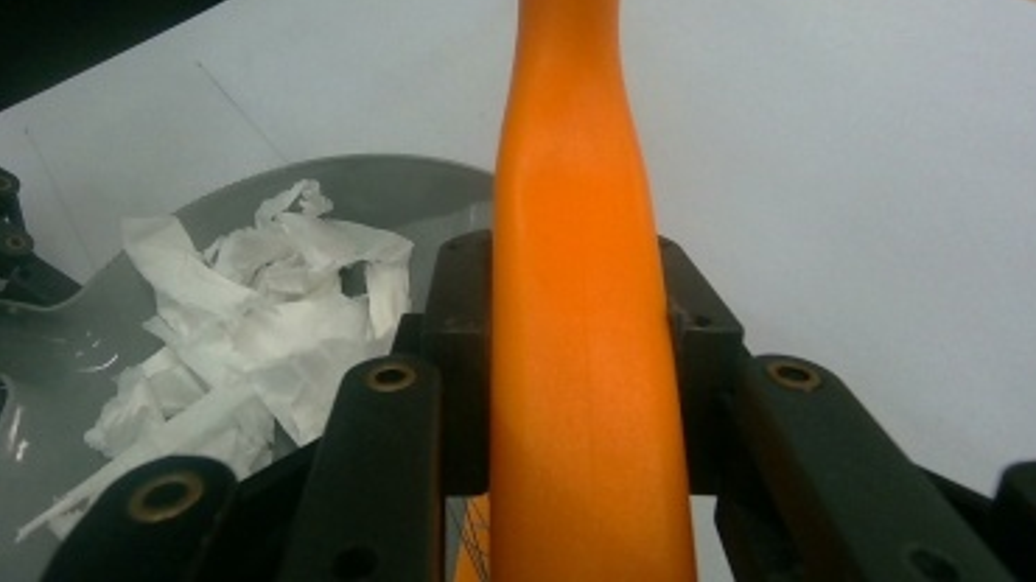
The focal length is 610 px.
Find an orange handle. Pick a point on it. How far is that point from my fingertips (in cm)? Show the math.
Where the fingertips would meet: at (548, 281), depth ≈ 11.2 cm
Orange handle: at (586, 429), depth ≈ 7.1 cm
Ahead = object depth − fingertip depth = 7.1 − 11.2 = -4.1 cm
Right of the fingertips ≈ 0.1 cm
Down from the fingertips ≈ 1.5 cm
Distance = √(ahead² + right² + down²) = √((-4.1)² + 0.1² + 1.5²) = 4.4 cm
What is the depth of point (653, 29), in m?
0.301
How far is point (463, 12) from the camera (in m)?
0.333
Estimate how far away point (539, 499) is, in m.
0.069
